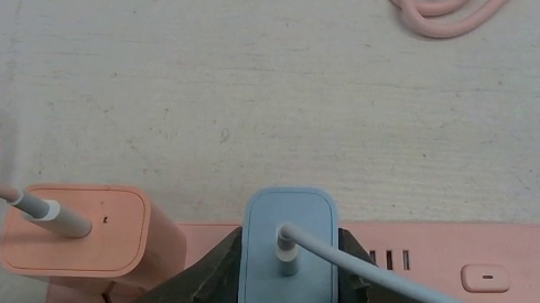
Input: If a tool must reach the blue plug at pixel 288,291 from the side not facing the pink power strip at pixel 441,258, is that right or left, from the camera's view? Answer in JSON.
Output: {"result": "left"}
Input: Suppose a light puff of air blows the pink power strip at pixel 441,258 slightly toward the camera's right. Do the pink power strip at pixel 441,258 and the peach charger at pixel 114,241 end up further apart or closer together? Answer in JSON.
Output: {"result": "further apart"}
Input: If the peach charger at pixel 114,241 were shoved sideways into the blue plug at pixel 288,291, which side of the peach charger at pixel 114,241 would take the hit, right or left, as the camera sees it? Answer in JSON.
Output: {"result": "right"}
